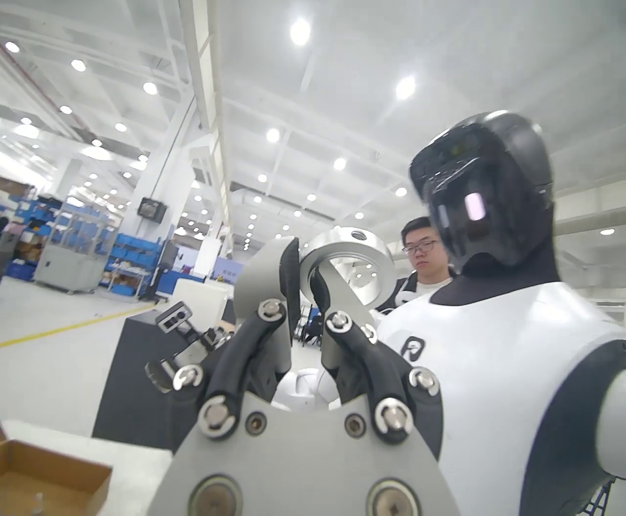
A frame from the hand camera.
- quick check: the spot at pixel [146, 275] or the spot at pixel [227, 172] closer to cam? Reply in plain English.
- Comparing the spot at pixel [146, 275] and the spot at pixel [227, 172], the smaller distance from the camera belongs to the spot at pixel [146, 275].
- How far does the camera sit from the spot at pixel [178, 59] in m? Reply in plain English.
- The estimated depth of the spot at pixel [178, 59] from the camera is 4.00 m.
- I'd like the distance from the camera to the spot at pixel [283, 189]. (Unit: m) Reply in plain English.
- The range from the camera to the spot at pixel [283, 189] is 7.07 m.
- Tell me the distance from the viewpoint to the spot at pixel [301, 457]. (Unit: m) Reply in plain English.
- Looking through the camera, the spot at pixel [301, 457] is about 0.05 m away.
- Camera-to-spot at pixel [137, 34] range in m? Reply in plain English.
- The distance between the camera and the spot at pixel [137, 34] comes out to 3.58 m.
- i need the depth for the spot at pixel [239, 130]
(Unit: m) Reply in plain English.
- The depth of the spot at pixel [239, 130] is 5.35 m.
